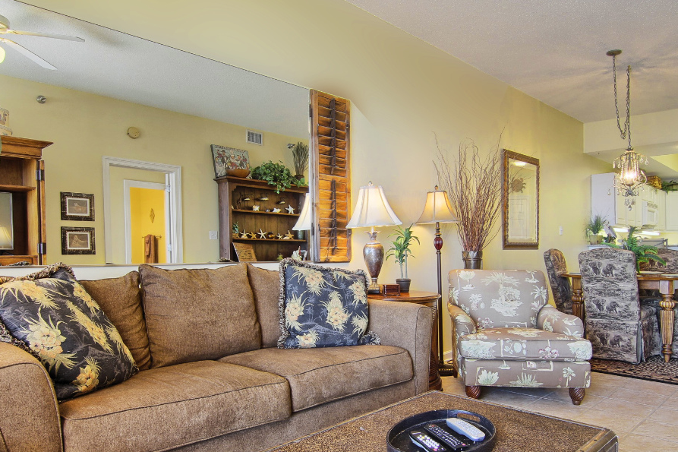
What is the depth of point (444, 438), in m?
1.327
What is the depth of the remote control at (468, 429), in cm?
138.9
